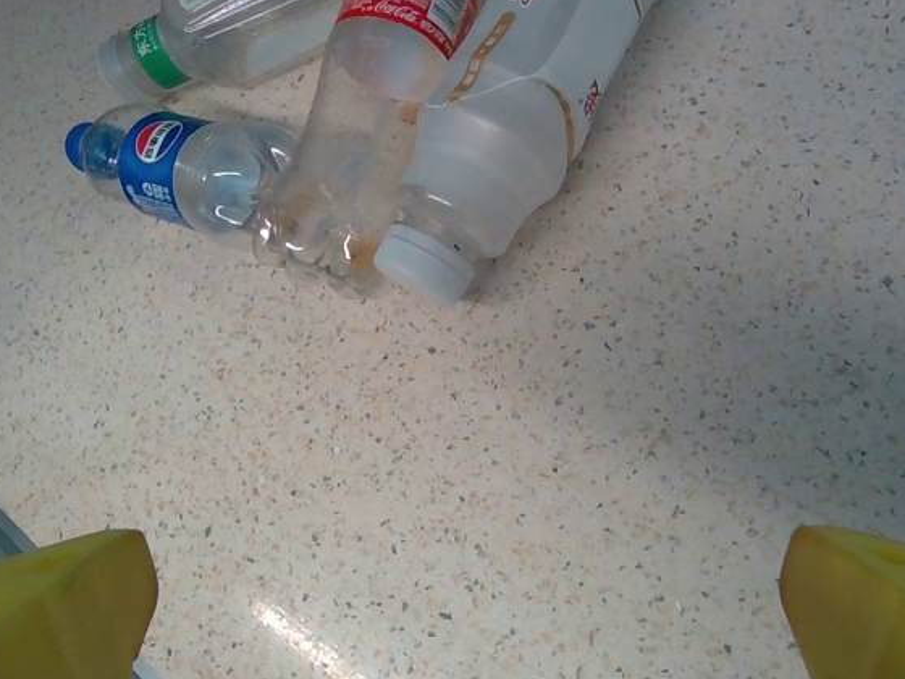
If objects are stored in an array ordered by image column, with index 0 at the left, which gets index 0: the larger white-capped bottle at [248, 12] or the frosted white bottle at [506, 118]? the larger white-capped bottle
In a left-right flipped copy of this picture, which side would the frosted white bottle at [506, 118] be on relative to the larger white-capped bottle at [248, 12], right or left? left
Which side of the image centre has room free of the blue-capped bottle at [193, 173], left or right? right
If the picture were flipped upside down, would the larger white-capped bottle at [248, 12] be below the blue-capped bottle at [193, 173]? yes
